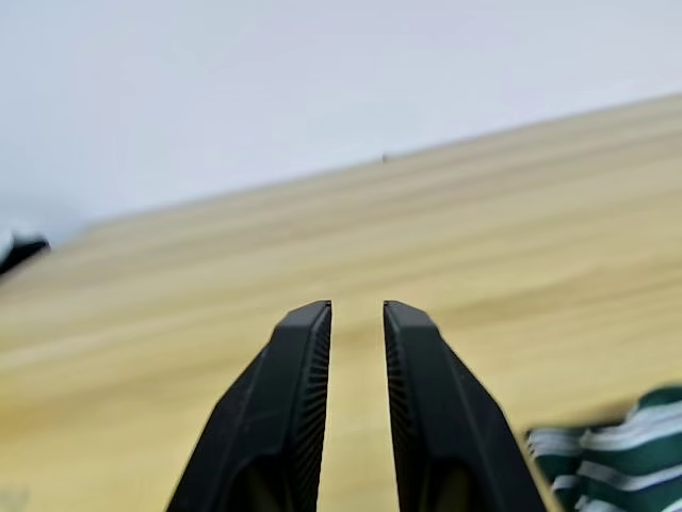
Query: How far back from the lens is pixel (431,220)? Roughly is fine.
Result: 43 cm
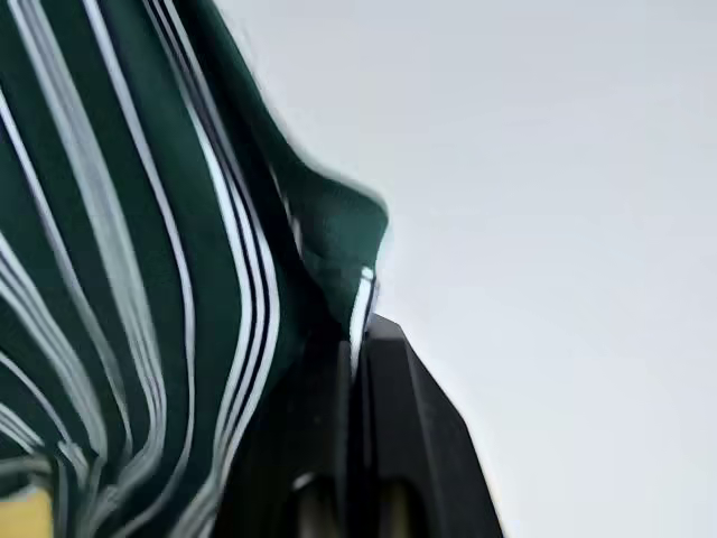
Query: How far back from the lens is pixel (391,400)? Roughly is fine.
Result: 6 cm
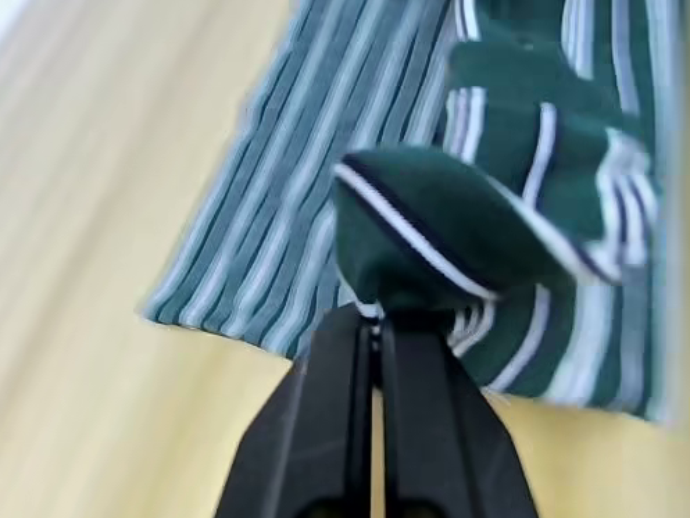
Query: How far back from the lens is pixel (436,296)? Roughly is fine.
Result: 8 cm
